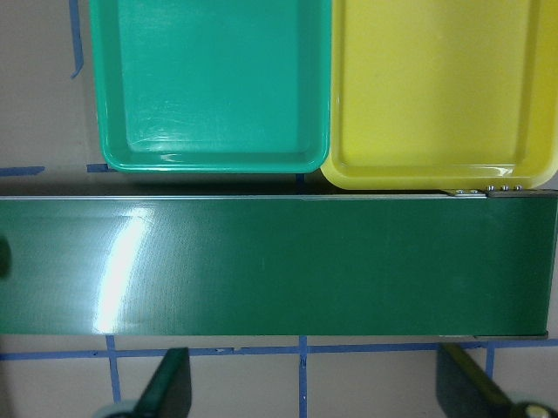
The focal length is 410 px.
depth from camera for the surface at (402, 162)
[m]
0.466 metres
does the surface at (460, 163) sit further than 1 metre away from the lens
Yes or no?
no
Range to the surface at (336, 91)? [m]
0.443 metres
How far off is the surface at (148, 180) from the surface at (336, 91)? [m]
0.237 metres
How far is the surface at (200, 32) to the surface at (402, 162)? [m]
0.267 metres
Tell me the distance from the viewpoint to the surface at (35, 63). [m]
0.451 metres
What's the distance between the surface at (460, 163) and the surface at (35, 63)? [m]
0.494 metres
